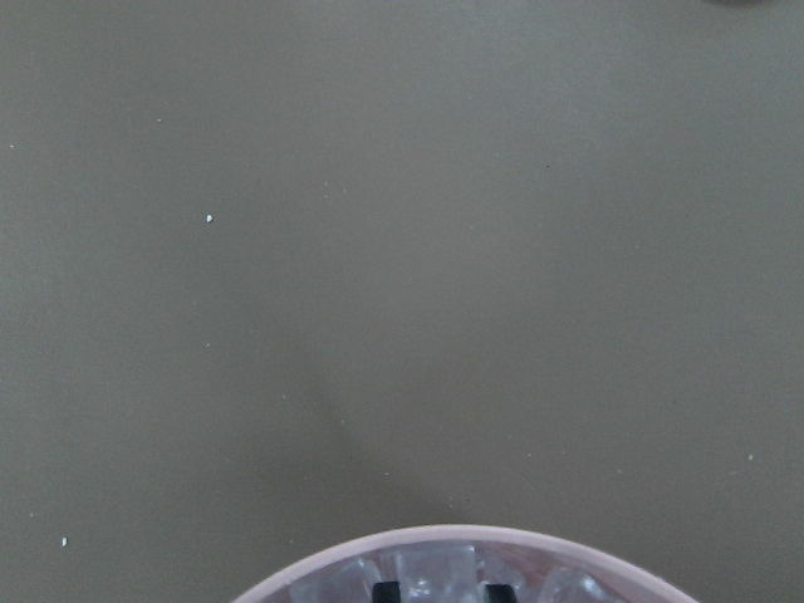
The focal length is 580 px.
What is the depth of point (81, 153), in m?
0.288
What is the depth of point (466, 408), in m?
0.247
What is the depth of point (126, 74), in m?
0.296
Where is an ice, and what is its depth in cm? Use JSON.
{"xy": [347, 584], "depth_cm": 15.8}
